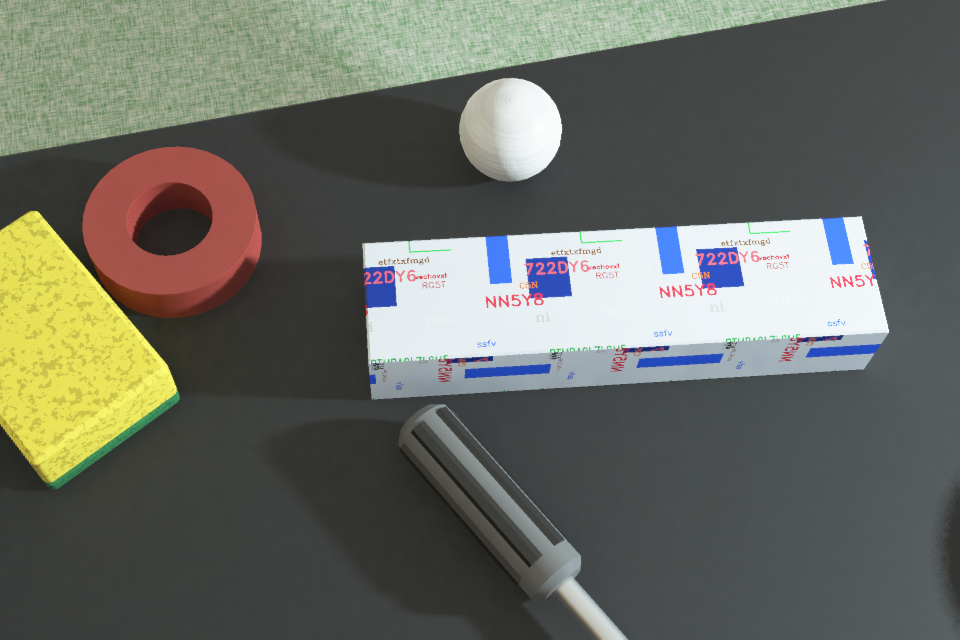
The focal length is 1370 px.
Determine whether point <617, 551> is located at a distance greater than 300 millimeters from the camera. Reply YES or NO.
YES
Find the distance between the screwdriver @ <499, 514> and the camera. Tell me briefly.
Approximately 459 millimeters.
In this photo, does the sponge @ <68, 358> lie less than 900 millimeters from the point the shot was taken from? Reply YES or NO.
YES
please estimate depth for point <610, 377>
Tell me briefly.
It's roughly 500 millimeters from the lens.
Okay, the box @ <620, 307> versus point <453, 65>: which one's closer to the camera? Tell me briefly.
The box @ <620, 307>, by the look of it.
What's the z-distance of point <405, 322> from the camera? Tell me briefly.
Somewhere near 479 millimeters.
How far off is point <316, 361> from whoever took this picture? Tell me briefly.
Point <316, 361> sits about 508 millimeters away.
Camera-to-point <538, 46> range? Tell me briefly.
The camera is 1726 millimeters from point <538, 46>.
